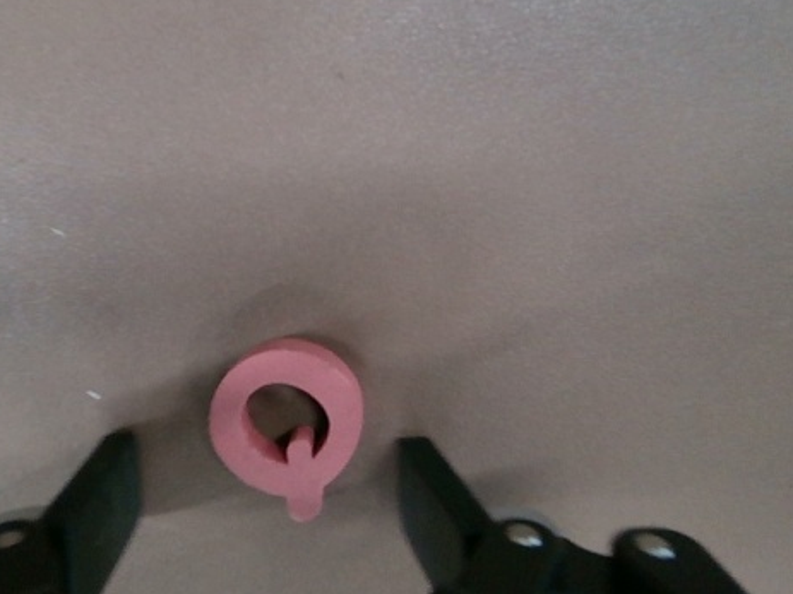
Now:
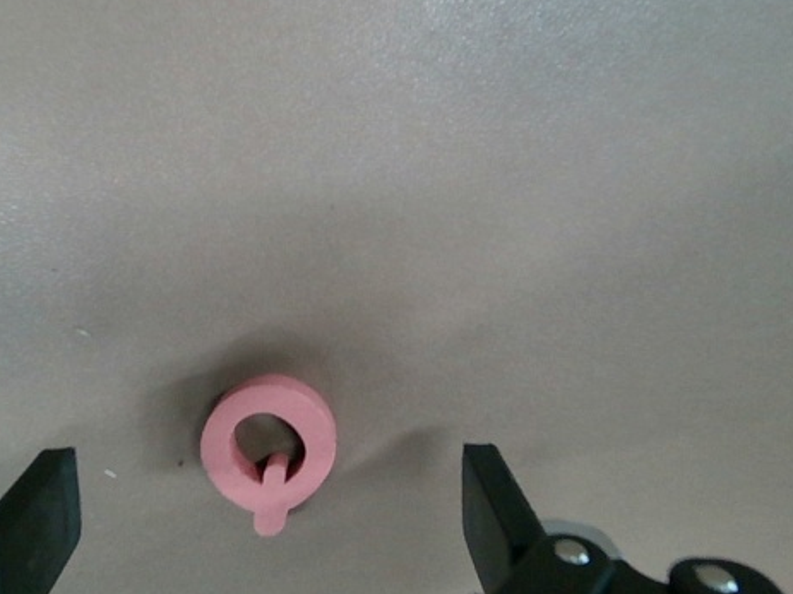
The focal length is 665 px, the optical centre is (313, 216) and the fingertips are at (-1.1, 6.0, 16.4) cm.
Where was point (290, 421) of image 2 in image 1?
[307, 389]
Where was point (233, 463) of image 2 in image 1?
[250, 445]
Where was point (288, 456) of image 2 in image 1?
[312, 428]
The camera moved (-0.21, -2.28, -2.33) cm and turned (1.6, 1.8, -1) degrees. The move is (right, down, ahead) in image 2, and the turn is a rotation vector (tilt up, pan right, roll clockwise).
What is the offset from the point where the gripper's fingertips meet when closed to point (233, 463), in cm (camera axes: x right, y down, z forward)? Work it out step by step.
Same point in image 1: (250, 445)
Lens distortion: small
With the camera's turn undone = (250, 445) rotated by (-1.6, -1.8, 1) degrees = (224, 466)
Disparity in x = 224 - 233 = -9 px, too small to triangulate
Depth by eye ≈ 16.0 cm
Right of the camera = (x - centre x) × depth / focal length = (233 - 313) × 16.0 / 665 = -1.9 cm
Down from the camera = (y - centre y) × depth / focal length = (463 - 216) × 16.0 / 665 = 5.9 cm
Offset = (right, down, depth) - fingertips = (-1.9, 5.9, 16.0) - (-1.1, 6.0, 16.4) = (-0.8, -0.1, -0.4) cm
Between the fingers? yes
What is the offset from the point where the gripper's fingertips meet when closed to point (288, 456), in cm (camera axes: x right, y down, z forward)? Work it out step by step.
Same point in image 1: (312, 428)
Lens distortion: small
With the camera's turn undone = (312, 428) rotated by (-1.6, -1.8, 1) degrees = (287, 449)
Disparity in y = 449 - 456 = -7 px, too small to triangulate
Depth by eye ≈ 16.6 cm
Right of the camera = (x - centre x) × depth / focal length = (288 - 313) × 16.6 / 665 = -0.6 cm
Down from the camera = (y - centre y) × depth / focal length = (456 - 216) × 16.6 / 665 = 6.0 cm
Offset = (right, down, depth) - fingertips = (-0.6, 6.0, 16.6) - (-1.1, 6.0, 16.4) = (0.5, 0.0, 0.2) cm
Between the fingers? yes
